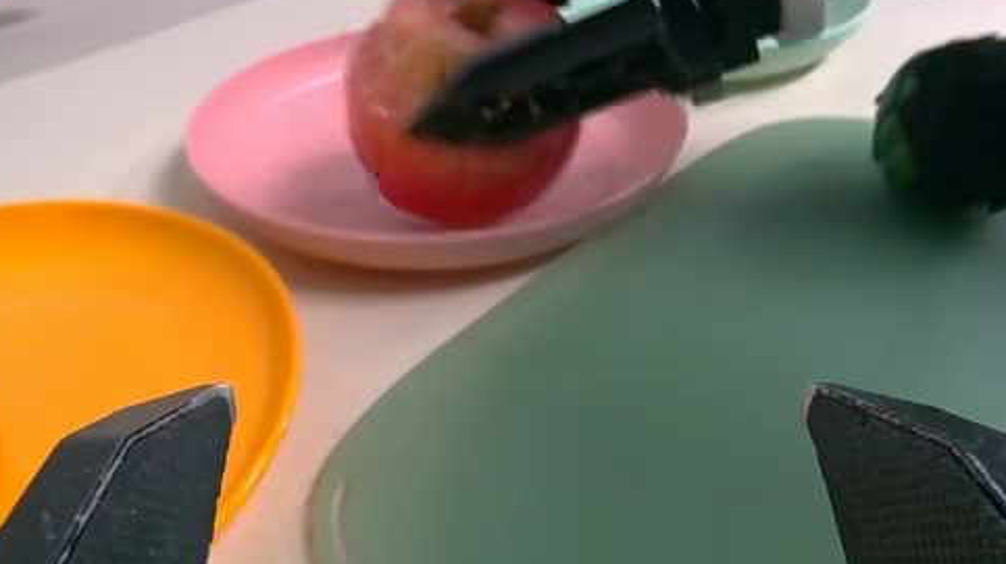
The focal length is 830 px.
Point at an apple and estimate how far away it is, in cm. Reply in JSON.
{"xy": [471, 182], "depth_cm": 25.8}
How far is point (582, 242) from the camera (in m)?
0.286
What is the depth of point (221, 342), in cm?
23.8
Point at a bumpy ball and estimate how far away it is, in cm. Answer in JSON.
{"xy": [967, 119], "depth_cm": 25.5}
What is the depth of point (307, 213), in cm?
29.5
